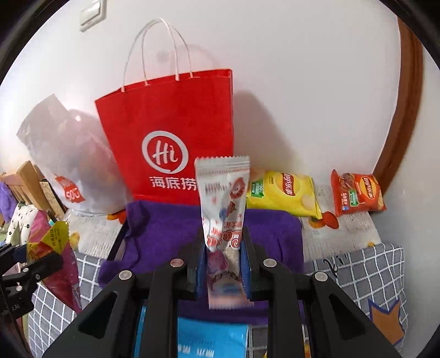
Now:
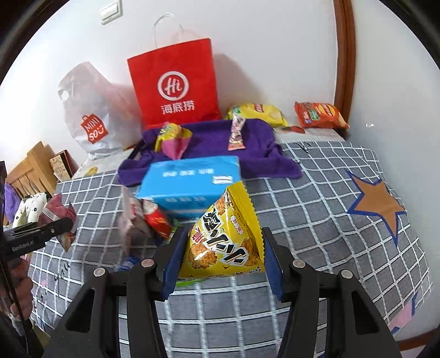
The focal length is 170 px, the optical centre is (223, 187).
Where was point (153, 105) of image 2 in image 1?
[138, 171]
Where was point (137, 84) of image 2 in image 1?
[112, 140]
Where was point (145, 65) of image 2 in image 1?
[121, 114]
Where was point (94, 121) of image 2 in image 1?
[66, 182]
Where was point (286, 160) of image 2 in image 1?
hidden
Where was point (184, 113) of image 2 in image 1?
[183, 192]
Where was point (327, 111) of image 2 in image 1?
[368, 190]
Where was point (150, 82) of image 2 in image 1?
[131, 141]
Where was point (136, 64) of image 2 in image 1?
[109, 109]
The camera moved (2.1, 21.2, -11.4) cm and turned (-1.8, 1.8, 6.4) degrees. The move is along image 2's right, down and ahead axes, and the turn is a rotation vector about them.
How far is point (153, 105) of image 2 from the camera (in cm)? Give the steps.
Match in image 1: (138, 171)
Lens distortion: too large to triangulate
Depth ≈ 40.5 cm
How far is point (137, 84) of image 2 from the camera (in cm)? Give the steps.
Match in image 1: (112, 140)
Lens distortion: too large to triangulate
Depth ≈ 35.2 cm
